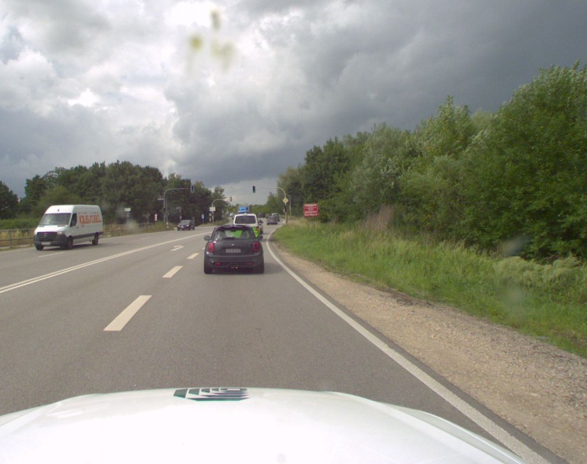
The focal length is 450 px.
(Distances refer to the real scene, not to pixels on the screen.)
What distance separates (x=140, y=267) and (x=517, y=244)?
39.0 feet

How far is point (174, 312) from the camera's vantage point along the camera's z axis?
743 cm

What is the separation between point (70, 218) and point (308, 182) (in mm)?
36150

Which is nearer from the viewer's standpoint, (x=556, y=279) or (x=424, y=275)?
(x=556, y=279)

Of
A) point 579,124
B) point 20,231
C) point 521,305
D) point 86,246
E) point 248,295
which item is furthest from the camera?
point 20,231

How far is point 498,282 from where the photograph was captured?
9.95m

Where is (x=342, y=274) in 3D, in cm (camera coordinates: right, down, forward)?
(121, 115, 1304)

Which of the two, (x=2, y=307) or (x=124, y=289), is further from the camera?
(x=124, y=289)

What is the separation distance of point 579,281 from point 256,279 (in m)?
6.47

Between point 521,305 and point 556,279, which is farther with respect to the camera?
point 556,279

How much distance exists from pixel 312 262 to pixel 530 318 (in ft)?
29.1

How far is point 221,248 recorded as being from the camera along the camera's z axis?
1216 centimetres

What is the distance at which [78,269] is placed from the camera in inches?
545

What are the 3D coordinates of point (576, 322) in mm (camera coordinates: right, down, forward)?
(3915, 1264, 7474)

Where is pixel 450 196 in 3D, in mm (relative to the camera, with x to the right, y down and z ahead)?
(6038, -1430, 19876)

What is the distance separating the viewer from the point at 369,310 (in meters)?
8.20

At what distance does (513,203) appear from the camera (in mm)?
15130

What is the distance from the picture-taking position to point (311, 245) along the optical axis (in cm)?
2357

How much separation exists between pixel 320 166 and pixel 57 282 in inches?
1890

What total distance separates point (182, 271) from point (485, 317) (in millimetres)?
8295

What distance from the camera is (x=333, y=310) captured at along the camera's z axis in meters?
7.81

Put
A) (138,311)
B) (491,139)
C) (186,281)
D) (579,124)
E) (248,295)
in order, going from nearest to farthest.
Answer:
(138,311), (248,295), (186,281), (579,124), (491,139)

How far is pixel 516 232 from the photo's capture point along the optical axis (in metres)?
15.7
